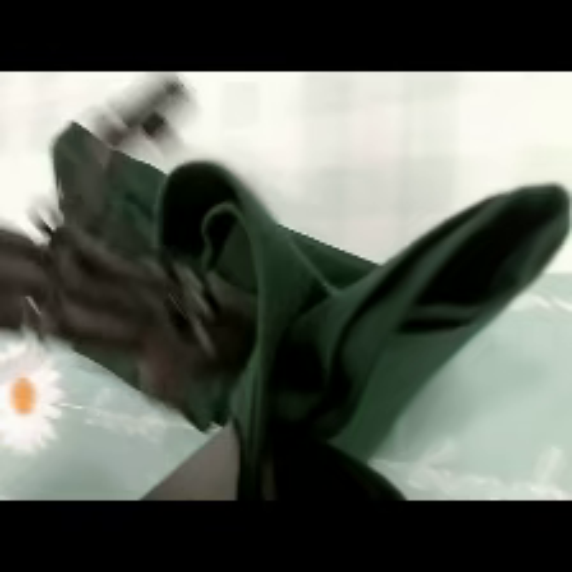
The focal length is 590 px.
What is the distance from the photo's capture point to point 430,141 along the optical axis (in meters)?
0.41

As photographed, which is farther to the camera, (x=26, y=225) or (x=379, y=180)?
(x=26, y=225)

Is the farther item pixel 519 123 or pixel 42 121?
pixel 42 121

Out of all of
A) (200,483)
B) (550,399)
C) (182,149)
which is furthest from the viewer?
(182,149)

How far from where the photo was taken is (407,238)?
1.380 feet

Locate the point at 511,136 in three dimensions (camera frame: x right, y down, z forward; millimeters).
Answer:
(174, -119, 387)

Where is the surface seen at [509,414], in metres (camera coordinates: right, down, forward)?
(0.170, 0.063, 0.381)

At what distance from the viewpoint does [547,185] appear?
0.38m

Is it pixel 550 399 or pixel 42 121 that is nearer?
pixel 550 399

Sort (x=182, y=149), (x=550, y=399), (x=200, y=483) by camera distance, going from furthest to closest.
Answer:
(x=182, y=149)
(x=550, y=399)
(x=200, y=483)

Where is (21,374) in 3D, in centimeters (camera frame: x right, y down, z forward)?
(-24.2, 6.0, 62.6)

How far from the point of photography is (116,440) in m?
0.55

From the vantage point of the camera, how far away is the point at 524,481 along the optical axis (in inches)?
14.68

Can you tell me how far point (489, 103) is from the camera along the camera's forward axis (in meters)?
0.39

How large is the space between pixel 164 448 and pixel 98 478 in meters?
0.09

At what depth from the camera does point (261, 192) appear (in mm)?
480

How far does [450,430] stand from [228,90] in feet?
1.07

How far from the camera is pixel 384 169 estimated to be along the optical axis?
430 mm

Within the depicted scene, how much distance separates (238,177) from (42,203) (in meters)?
0.23

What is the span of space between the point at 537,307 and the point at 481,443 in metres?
0.10

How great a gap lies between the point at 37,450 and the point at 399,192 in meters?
0.44

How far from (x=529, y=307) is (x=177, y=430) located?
0.30 m

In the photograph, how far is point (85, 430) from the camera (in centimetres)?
57.5
